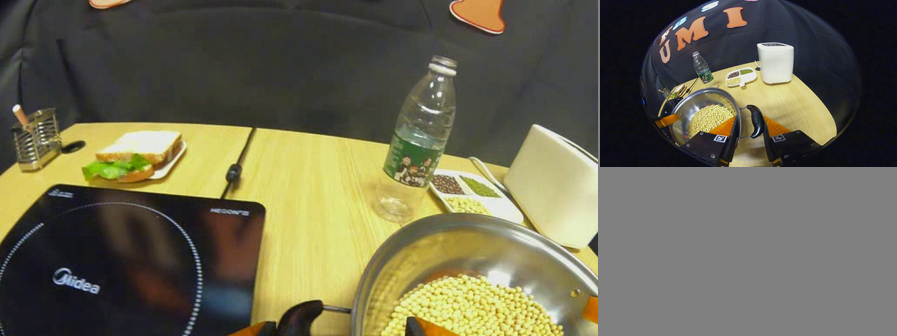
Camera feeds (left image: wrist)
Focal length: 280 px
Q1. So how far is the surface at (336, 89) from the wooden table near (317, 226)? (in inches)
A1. 15.4

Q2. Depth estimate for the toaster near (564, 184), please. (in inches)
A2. 10.7

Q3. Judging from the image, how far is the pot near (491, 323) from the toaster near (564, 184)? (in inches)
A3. 11.1

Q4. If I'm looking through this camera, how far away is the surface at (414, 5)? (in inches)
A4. 18.4

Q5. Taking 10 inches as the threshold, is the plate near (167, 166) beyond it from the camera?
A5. Yes

